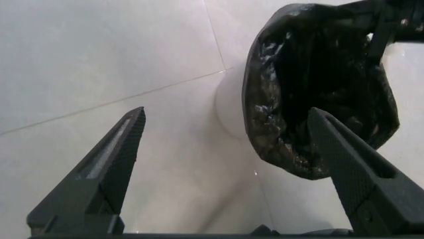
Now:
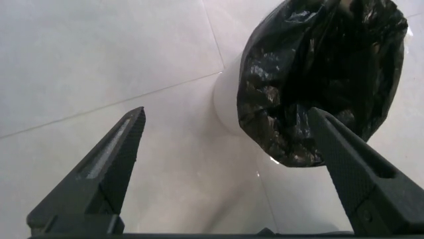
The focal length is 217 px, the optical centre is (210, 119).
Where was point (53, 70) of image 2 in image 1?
[56, 67]
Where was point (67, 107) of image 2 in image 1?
[69, 104]
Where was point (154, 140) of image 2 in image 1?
[154, 138]
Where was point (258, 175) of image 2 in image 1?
[256, 174]
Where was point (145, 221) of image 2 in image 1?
[144, 217]
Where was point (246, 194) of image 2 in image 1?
[243, 193]
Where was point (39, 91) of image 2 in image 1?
[41, 88]
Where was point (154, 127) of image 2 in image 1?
[154, 125]
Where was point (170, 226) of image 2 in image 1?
[169, 223]
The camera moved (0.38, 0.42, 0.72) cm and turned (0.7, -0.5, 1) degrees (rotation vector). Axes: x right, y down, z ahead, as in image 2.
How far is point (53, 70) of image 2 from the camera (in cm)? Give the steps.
In image 1: (56, 67)
Lens distortion: small
Corrected for the turn = (56, 67) rotated by (-0.7, 0.5, -1) degrees = (58, 73)
Shift in x = 58 - 53 = 5 px, too small to triangulate
Estimated depth ≈ 42.9 cm
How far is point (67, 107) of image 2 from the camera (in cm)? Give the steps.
In image 1: (69, 104)
Lens distortion: small
Corrected for the turn = (69, 104) rotated by (-0.7, 0.5, -1) degrees = (72, 109)
Shift in x = 72 - 67 = 5 px, too small to triangulate
Estimated depth ≈ 43.2 cm
